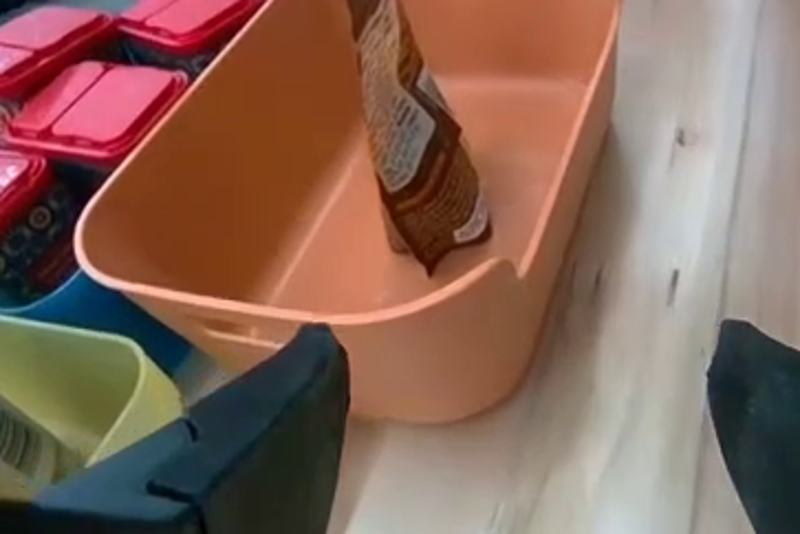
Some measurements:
The forward distance from the fingertips along the tool axis to the dark brown packet is 156 mm.
The side-to-side move that centers the gripper on the dark brown packet is 29 mm left.
On the wrist cam picture, the dark brown packet is away from where the fingers aim, vertically, by 8 mm up.
